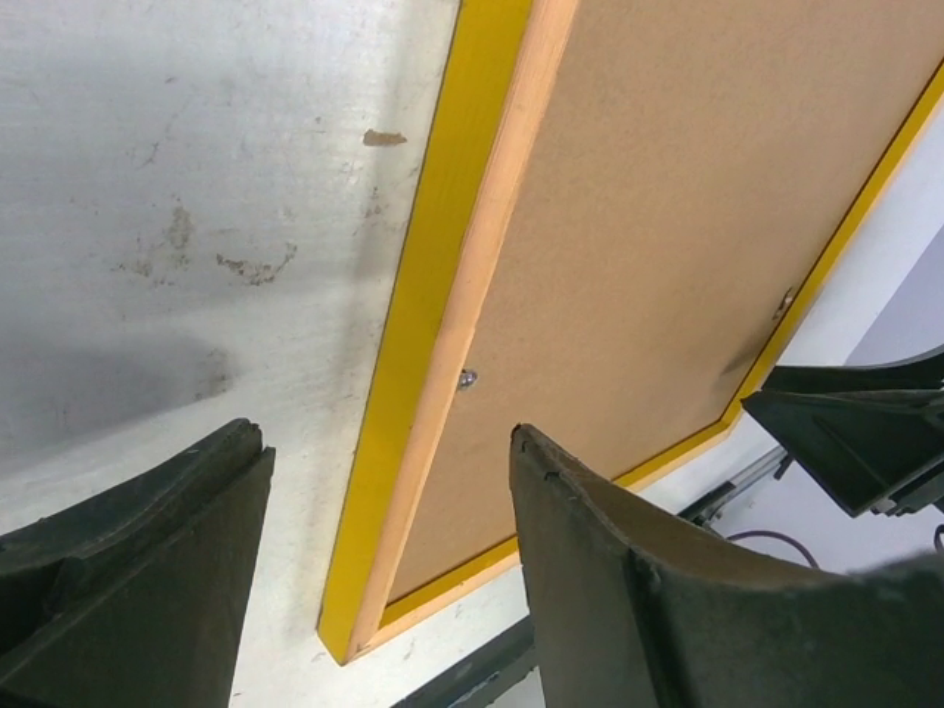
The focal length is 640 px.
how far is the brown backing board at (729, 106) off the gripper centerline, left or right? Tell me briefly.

Looks like 11.5 centimetres right.

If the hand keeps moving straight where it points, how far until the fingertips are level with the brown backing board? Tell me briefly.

12.5 centimetres.

